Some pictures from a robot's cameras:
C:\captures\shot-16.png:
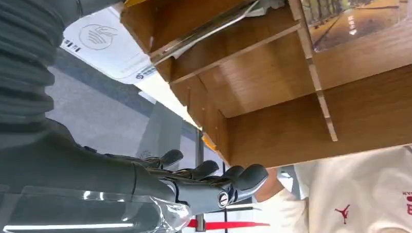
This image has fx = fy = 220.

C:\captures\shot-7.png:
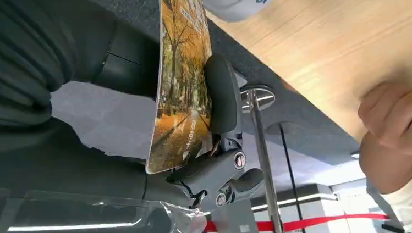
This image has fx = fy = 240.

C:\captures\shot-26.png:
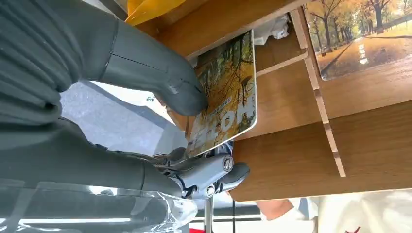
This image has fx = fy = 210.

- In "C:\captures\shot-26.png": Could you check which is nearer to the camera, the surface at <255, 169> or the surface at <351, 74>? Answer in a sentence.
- Comparing the surface at <255, 169> and the surface at <351, 74>, the smaller distance from the camera belongs to the surface at <351, 74>.
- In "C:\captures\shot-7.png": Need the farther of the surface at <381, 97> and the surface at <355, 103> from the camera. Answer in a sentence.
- Of the surface at <381, 97> and the surface at <355, 103>, the camera is farther from the surface at <355, 103>.
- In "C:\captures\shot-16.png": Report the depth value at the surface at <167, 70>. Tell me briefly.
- From the lens, the surface at <167, 70> is about 0.179m away.
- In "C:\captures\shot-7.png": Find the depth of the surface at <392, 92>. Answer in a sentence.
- Looking through the camera, the surface at <392, 92> is about 0.261m away.
